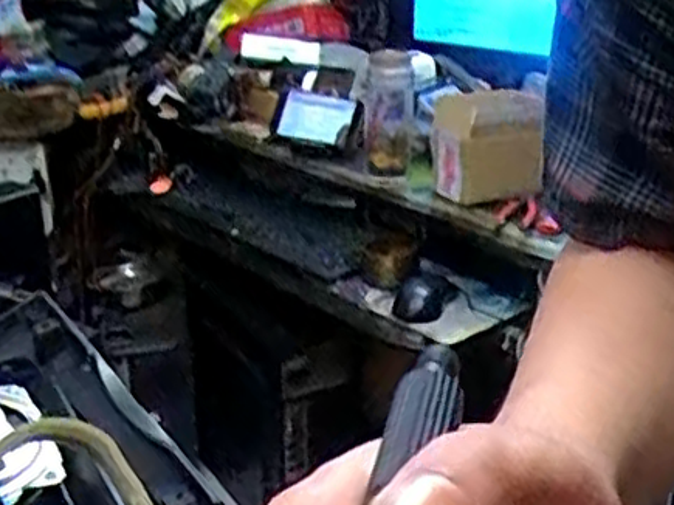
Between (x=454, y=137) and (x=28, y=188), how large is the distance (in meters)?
0.777

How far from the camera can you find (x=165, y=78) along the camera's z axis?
1.643 meters

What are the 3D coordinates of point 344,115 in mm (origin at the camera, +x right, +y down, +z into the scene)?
(12, -210, 1440)

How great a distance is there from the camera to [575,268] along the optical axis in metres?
0.433

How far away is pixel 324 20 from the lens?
161.7cm

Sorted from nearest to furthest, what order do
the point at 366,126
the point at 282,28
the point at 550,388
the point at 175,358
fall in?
the point at 550,388 < the point at 366,126 < the point at 282,28 < the point at 175,358

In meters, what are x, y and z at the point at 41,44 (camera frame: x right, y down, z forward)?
(-0.517, -0.364, 1.665)

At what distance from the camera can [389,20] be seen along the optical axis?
5.271 feet

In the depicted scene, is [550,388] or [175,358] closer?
[550,388]

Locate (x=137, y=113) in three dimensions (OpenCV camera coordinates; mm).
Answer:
(-337, -234, 1604)

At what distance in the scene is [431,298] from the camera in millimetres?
1197

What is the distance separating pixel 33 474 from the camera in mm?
422

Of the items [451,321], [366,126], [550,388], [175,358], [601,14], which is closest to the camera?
[550,388]

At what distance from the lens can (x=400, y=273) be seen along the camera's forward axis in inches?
48.88

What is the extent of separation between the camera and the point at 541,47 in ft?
5.013

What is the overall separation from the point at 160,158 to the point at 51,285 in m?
0.296

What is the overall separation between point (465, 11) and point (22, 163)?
0.783 meters

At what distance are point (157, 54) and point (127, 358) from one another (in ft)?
1.854

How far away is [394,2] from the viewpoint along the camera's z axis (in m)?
1.614

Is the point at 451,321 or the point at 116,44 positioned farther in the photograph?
the point at 116,44

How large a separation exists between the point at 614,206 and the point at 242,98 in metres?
1.205

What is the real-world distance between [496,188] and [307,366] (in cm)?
58.4
